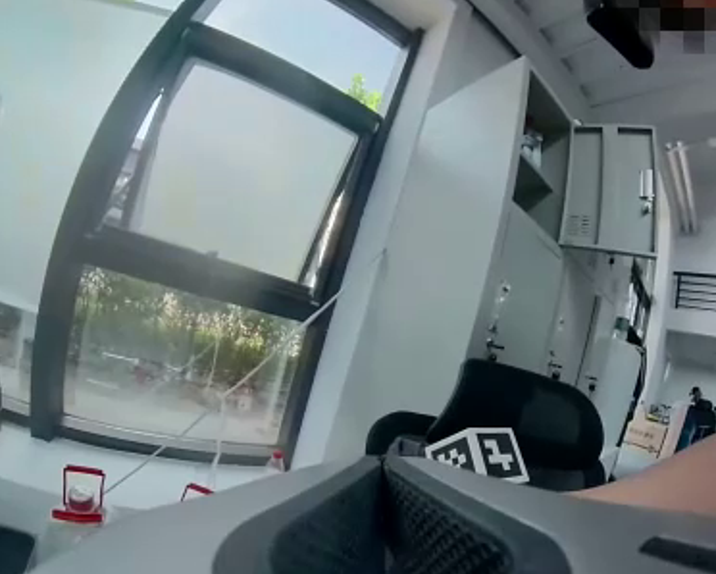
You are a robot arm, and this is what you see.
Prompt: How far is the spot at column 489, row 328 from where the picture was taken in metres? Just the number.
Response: 0.551

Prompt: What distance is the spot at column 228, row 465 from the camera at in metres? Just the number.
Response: 1.007

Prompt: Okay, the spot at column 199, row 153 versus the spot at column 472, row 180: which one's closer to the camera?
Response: spot at column 472, row 180

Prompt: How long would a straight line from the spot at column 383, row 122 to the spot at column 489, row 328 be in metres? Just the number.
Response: 1.068

